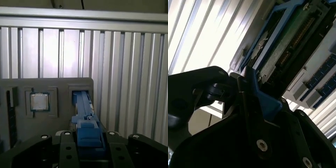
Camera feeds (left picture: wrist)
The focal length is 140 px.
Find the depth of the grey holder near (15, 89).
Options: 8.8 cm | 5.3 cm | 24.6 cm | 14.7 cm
24.6 cm
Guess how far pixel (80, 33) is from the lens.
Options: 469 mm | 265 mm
265 mm
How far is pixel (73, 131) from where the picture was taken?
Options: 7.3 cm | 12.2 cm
12.2 cm
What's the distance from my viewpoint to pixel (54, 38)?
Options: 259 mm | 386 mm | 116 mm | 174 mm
259 mm
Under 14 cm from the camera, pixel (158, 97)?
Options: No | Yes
No
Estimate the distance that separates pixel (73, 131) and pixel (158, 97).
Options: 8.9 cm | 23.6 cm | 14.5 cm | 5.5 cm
23.6 cm
